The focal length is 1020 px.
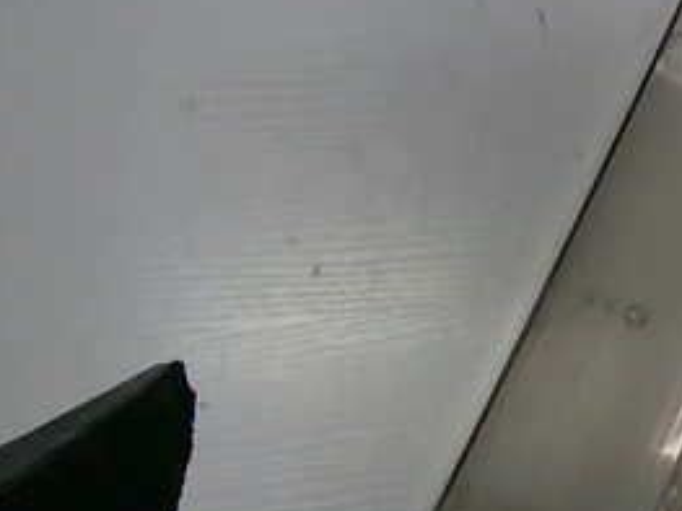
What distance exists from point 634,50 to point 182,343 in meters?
0.206

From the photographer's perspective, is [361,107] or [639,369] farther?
[361,107]

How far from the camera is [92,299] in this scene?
396 mm

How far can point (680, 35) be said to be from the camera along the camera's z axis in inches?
15.17

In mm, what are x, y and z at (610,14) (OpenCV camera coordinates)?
(106, -95, 390)

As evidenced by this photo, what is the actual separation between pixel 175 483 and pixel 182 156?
0.263 meters

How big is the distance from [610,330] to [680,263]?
38mm

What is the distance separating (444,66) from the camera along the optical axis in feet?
1.293

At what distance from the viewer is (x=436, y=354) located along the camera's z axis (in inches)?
14.96

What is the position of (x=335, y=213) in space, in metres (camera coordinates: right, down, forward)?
(-0.001, -0.016, 0.391)

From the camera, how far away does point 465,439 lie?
0.375 meters

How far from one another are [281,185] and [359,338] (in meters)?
0.066

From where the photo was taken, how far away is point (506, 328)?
379mm

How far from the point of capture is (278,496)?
38.0 centimetres

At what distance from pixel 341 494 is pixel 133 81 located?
17.6 cm

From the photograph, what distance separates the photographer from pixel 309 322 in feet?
1.269

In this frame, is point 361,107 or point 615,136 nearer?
point 615,136

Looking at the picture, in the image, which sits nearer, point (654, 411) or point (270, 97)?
point (654, 411)

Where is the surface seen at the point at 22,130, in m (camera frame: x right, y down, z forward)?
(-0.120, -0.048, 0.408)

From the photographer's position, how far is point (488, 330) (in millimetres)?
379

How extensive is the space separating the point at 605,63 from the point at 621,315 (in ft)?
0.324
